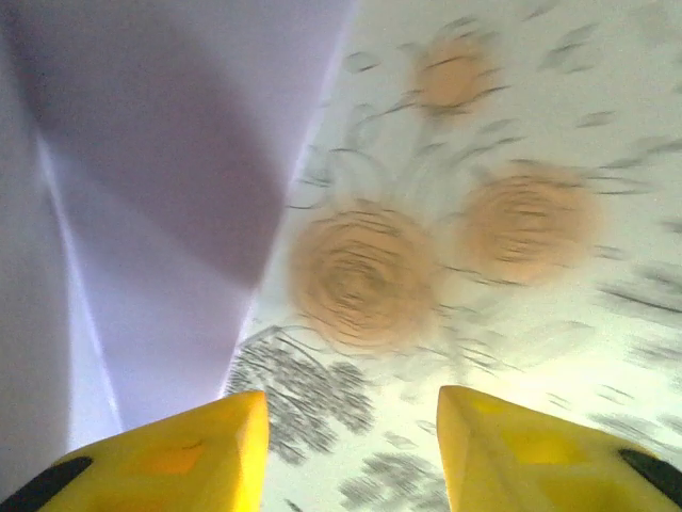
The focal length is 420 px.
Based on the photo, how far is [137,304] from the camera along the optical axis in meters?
0.123

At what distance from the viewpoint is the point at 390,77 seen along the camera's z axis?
9.6 centimetres

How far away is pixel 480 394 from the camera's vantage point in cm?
8.5

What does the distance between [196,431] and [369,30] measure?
91 mm

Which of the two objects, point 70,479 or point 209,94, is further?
point 209,94

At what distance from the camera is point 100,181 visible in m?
0.109

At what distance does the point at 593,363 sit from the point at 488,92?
0.071 meters

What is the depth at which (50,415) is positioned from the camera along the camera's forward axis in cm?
10.5

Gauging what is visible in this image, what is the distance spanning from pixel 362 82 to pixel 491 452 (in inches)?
3.20

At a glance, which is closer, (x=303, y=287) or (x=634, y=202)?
(x=634, y=202)

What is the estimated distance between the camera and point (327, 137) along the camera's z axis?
10.3cm

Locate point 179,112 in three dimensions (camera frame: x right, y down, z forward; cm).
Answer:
(-4.1, -3.6, 10.3)

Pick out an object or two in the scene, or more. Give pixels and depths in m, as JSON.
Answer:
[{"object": "paper", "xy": [160, 160], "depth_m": 0.107}]

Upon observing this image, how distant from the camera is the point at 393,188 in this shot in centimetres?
10.3

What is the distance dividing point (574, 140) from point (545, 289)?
0.115 ft

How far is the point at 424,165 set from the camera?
100 mm

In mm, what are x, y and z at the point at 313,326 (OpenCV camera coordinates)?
(-9, 20, 119)

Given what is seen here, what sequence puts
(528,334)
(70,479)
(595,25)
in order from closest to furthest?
(70,479)
(595,25)
(528,334)
